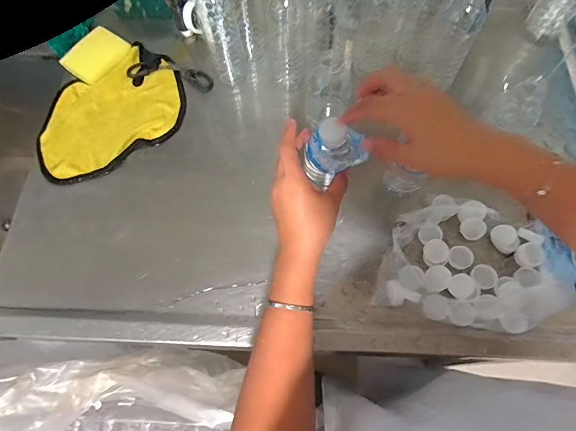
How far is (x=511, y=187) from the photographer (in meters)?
0.322

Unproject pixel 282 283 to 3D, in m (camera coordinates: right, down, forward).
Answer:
(-0.005, 0.069, 0.387)

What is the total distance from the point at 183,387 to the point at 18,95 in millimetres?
756

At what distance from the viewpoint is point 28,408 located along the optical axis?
511 millimetres

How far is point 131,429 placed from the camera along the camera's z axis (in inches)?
23.58

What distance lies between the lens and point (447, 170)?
0.339m

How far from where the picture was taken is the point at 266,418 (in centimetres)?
32.1

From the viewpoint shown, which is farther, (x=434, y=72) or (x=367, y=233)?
(x=434, y=72)

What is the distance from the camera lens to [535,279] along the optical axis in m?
0.487

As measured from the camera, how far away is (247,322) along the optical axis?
48.8cm

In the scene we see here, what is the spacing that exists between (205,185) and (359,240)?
0.251 m

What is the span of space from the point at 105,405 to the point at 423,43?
0.752 meters

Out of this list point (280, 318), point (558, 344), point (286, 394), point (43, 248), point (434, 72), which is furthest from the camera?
point (434, 72)

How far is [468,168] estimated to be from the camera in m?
0.331

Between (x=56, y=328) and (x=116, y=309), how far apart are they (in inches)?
2.91

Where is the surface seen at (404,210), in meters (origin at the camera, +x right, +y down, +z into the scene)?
(0.174, -0.007, 0.567)

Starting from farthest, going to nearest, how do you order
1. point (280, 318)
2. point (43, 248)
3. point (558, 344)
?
point (43, 248) > point (558, 344) > point (280, 318)

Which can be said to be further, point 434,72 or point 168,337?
point 434,72

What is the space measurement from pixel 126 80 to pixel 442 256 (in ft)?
1.873

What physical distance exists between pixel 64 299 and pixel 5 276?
0.320ft

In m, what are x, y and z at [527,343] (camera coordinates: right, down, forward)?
(0.291, 0.156, 0.461)

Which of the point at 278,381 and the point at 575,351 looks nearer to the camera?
the point at 278,381

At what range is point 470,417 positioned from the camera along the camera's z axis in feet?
0.927
